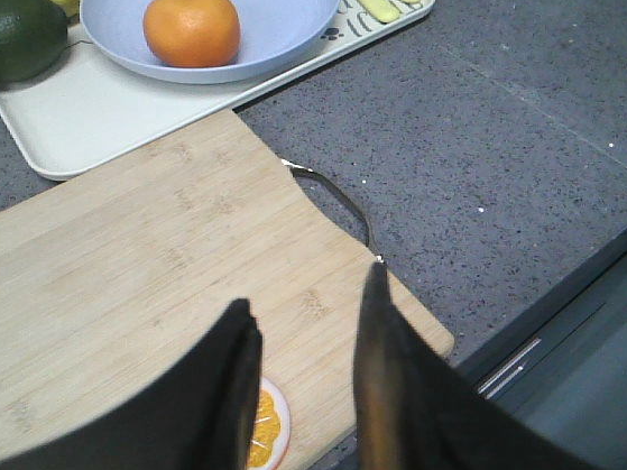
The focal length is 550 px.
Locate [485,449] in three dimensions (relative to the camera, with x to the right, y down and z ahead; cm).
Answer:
(2.2, 2.7, 7.1)

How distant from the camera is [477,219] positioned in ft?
1.178

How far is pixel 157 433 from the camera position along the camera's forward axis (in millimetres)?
71

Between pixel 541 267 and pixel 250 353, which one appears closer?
pixel 250 353

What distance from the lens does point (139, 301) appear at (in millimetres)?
314

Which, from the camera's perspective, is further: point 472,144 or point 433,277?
point 472,144

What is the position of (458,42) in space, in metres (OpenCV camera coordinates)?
(0.126, -0.168, 0.475)

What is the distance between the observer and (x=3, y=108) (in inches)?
16.97

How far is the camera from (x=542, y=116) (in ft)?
1.360

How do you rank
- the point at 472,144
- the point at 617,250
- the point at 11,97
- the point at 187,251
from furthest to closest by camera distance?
the point at 11,97
the point at 472,144
the point at 617,250
the point at 187,251

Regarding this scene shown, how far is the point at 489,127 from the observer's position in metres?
0.409

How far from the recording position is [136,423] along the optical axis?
7.3 cm

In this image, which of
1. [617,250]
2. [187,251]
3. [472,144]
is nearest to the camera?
[187,251]

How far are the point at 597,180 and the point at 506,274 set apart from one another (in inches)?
4.20

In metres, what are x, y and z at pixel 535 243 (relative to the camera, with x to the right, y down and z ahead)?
(0.139, 0.006, 0.346)

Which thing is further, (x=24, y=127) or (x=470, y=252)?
(x=24, y=127)

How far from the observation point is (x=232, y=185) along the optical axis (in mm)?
364

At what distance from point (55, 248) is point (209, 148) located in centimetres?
11.8

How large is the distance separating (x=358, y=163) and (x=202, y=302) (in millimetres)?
153

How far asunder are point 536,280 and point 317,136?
0.184m

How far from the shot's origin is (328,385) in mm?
282

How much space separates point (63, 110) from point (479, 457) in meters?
0.443

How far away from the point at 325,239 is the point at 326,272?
23 mm
